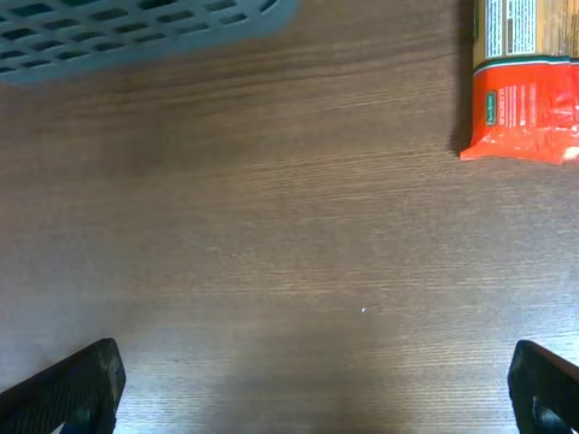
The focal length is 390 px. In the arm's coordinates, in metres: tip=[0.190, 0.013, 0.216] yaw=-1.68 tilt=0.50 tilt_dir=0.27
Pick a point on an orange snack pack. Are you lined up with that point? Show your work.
Orange snack pack: at (539, 36)
Going straight down, the gripper lands at: (374, 270)
Offset right in the picture: about 0.115 m
Offset up in the picture: about 0.166 m
Picture right, in the arm's axes = (cos(yaw), sin(yaw)) = (cos(-1.68), sin(-1.68)) = (-0.109, -0.994)
Picture up, in the arm's axes = (-sin(yaw), cos(yaw)) = (0.994, -0.109)
Move = offset right * picture right + offset up * picture up = 0.115 * (-0.109, -0.994) + 0.166 * (0.994, -0.109) = (0.152, -0.132) m
Goal = tip + move = (0.190, 0.013) + (0.152, -0.132) = (0.342, -0.119) m
Length of the move = sqrt(0.152^2 + (-0.132)^2) = 0.201 m
Lined up (within 0.02 m)? 0.201 >= 0.02, so no
